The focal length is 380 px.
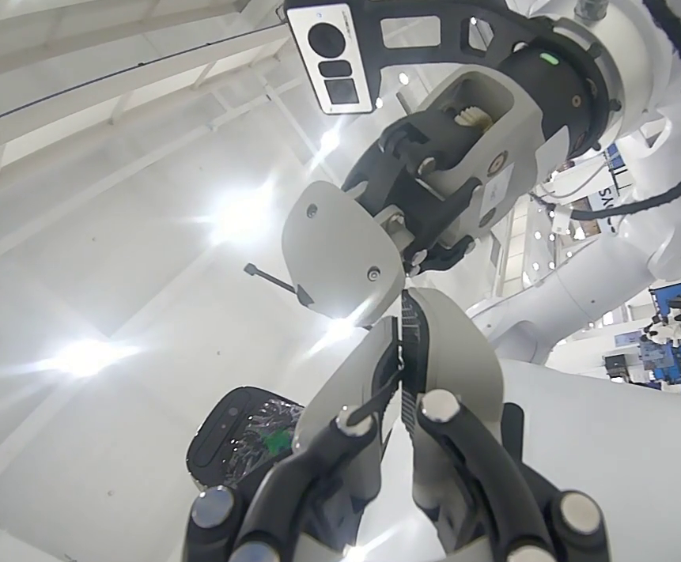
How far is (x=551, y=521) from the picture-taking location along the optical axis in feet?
0.201

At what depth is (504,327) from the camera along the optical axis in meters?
0.509

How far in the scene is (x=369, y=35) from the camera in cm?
19.3

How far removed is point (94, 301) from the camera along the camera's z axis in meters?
4.137

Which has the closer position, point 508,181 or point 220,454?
point 508,181

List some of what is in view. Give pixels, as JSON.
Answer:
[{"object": "thin black strip", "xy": [371, 406]}]

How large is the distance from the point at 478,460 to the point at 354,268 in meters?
0.090

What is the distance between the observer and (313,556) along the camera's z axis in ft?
0.202

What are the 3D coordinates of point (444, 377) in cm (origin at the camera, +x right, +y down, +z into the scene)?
(2.9, 2.5, 9.6)

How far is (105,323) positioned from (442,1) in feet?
15.484

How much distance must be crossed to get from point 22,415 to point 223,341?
2.034 metres

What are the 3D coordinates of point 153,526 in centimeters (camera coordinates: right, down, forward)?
(-205.0, 268.4, 404.5)

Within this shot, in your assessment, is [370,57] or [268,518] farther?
[370,57]

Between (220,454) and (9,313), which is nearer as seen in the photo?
(220,454)

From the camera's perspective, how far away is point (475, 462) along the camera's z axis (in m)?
0.071

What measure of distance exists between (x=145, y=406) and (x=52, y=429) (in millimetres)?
864

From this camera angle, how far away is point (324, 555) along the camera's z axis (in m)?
0.062

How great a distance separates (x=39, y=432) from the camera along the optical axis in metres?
3.765
